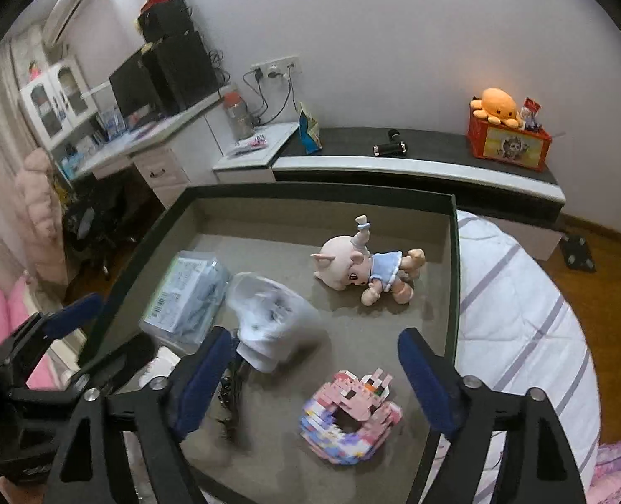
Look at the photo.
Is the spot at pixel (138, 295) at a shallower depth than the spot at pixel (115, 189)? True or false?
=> true
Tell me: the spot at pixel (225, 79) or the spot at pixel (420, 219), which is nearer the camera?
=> the spot at pixel (420, 219)
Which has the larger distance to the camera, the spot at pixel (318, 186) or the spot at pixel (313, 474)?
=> the spot at pixel (318, 186)
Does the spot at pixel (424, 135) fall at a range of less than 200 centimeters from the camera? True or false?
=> true
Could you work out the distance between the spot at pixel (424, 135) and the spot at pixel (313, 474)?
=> 114 centimeters
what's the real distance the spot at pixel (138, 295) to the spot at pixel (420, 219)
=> 28 centimeters
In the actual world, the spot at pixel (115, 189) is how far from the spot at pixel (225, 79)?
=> 118 centimeters
